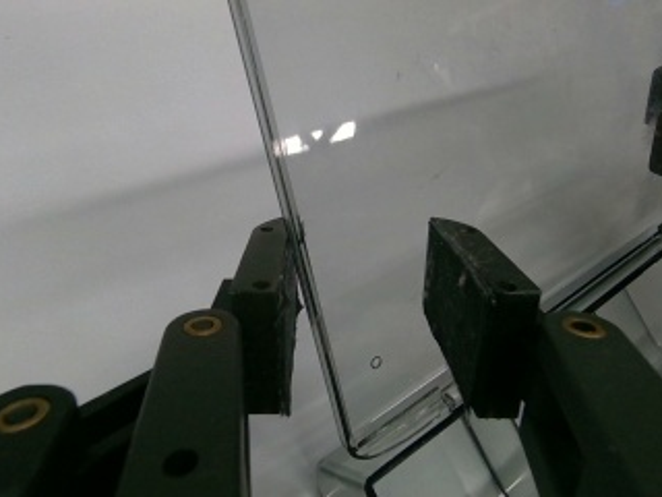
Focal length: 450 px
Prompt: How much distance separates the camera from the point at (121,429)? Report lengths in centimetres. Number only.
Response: 6.7

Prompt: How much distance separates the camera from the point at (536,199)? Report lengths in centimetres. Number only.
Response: 20.0

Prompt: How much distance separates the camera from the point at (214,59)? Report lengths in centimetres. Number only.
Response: 17.5

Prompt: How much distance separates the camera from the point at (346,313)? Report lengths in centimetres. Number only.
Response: 15.0

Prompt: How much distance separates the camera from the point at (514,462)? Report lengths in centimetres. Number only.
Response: 17.0

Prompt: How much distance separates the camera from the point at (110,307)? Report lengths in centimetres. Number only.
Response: 13.5

